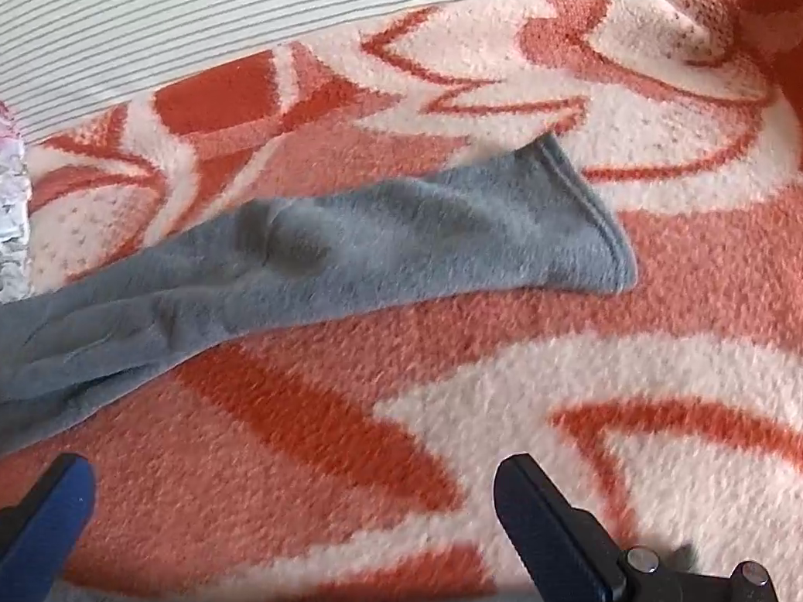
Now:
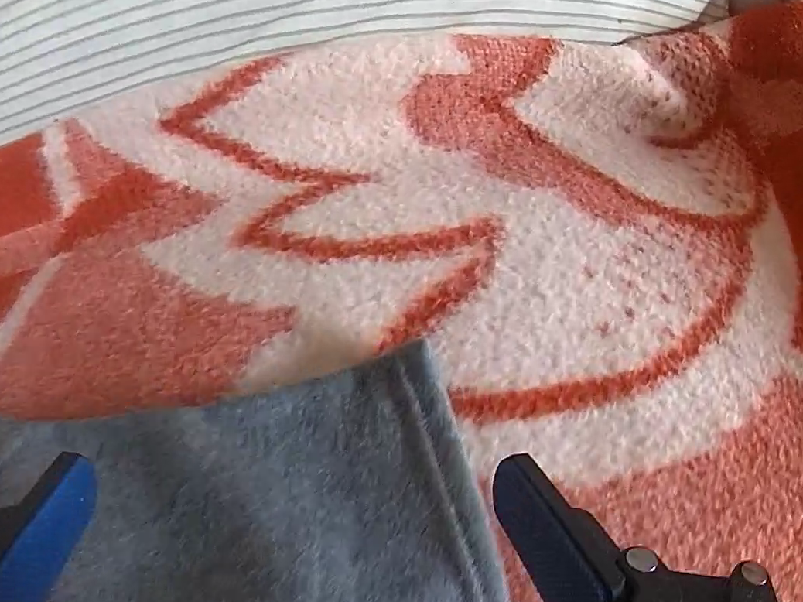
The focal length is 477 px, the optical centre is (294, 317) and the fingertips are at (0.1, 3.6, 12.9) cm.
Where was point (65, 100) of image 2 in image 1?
[281, 31]
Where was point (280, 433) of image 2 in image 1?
[475, 182]
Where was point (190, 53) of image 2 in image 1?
[372, 4]
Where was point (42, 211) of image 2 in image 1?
[264, 109]
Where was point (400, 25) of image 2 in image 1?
out of view
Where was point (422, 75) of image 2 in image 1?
[526, 18]
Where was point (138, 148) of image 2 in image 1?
[344, 63]
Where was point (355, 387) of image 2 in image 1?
[516, 159]
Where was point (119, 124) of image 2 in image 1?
[332, 44]
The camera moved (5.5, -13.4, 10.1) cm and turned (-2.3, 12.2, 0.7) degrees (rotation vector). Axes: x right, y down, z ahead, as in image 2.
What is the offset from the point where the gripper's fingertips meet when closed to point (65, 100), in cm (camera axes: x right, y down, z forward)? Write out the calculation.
In image 1: (281, 31)
Lens distortion: too large to triangulate
Depth by eye ≈ 23.7 cm
Right of the camera ≈ -13.5 cm
Down from the camera ≈ -12.8 cm
From the fingertips = (right, down, depth) − fingertips = (-13.5, -12.8, 23.7) − (0.1, 3.6, 12.9) = (-13.6, -16.4, 10.8) cm
Between the fingers? no
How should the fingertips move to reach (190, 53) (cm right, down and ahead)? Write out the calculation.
In image 1: (372, 4)
Lens distortion: too large to triangulate
Depth by eye ≈ 23.1 cm
Right of the camera ≈ -5.7 cm
Down from the camera ≈ -14.6 cm
From the fingertips = (right, down, depth) − fingertips = (-5.7, -14.6, 23.1) − (0.1, 3.6, 12.9) = (-5.8, -18.2, 10.2) cm
Between the fingers? no
